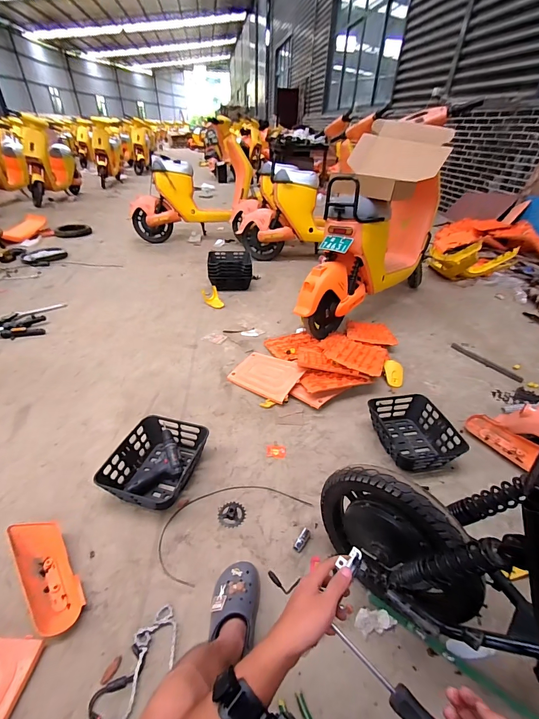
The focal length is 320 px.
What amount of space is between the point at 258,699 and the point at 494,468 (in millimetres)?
1181

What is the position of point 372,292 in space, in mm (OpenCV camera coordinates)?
(645, -404, 2045)

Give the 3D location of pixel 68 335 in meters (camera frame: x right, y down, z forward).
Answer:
(-1.149, -0.128, 1.896)

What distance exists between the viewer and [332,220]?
1778 millimetres

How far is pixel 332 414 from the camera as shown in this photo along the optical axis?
4.631 ft

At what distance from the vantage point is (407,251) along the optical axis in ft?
7.65

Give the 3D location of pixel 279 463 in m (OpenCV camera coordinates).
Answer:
(0.040, 0.389, 1.177)

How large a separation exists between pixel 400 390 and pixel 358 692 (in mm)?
1173

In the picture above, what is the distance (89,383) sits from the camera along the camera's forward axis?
61.37 inches

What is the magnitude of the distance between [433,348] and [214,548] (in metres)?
1.63

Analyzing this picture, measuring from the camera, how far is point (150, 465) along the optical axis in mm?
1133

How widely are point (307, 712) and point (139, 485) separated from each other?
72.5cm

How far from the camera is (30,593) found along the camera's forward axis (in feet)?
2.60

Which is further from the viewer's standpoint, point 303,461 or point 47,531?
point 303,461

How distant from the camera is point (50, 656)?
701 millimetres

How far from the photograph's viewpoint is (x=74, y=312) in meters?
2.15

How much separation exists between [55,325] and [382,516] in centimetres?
208.0

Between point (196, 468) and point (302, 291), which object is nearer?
point (196, 468)

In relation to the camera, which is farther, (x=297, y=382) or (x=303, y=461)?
(x=297, y=382)

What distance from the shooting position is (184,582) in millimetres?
834

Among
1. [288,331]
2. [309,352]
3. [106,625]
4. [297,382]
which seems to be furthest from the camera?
[288,331]

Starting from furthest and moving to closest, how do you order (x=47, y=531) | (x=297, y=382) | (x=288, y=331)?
(x=288, y=331) > (x=297, y=382) > (x=47, y=531)

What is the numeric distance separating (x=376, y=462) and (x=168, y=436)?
0.78 metres
